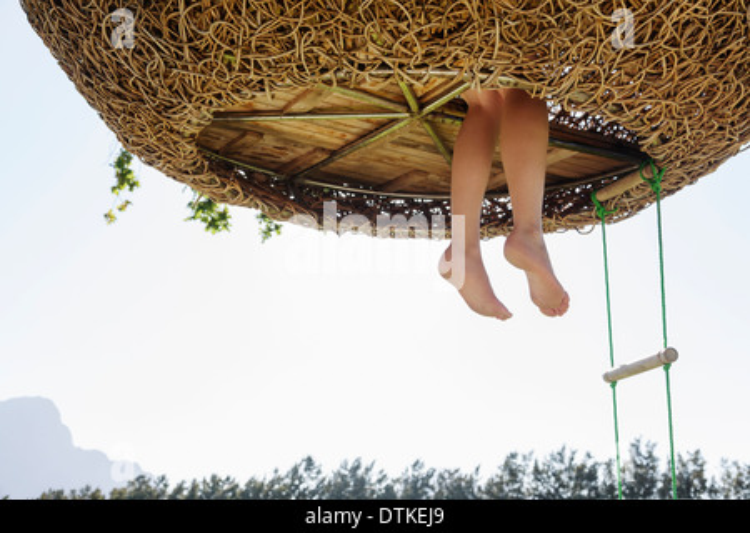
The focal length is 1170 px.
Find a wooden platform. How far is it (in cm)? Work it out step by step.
Position in the image: (385, 139)
Edges: (205, 129), (645, 159)
Size in the image = sqrt((645 - 205)**2 + (159 - 129)**2) = 441 px
Actual size ~ 98.0 cm
Depth = focal length * actual size / size in the image = 1170 * 98.0 / 441 = 260.0 cm
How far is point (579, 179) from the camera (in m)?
2.752
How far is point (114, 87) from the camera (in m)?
2.116
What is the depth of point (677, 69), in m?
1.993
